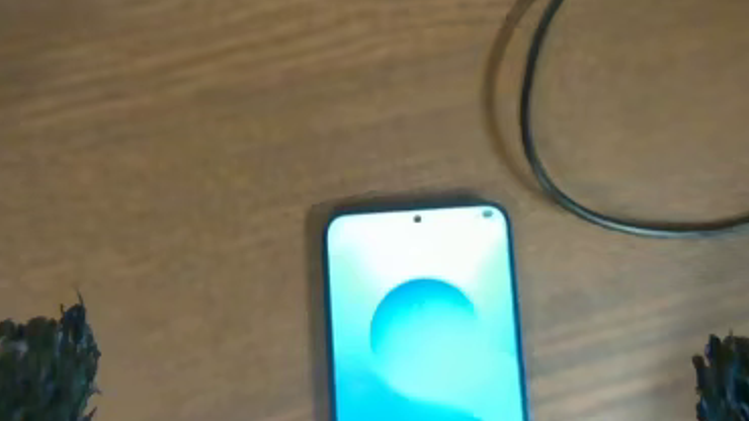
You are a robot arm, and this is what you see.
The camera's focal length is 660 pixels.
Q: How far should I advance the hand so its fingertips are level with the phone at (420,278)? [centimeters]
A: 14.0 centimeters.
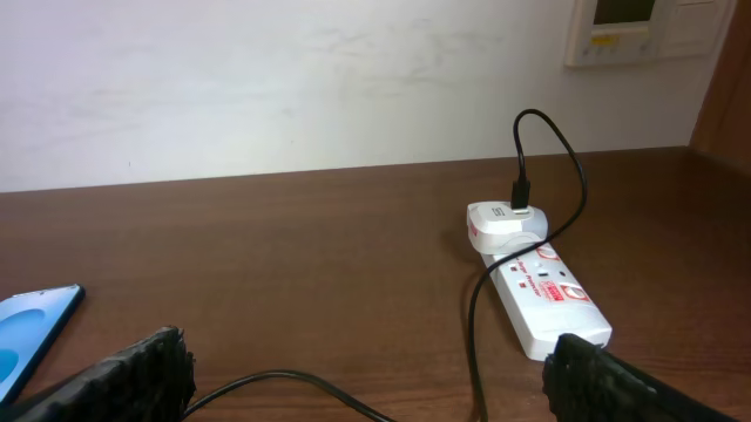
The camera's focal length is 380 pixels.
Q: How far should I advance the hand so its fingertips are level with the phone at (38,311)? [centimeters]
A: 20.6 centimeters.
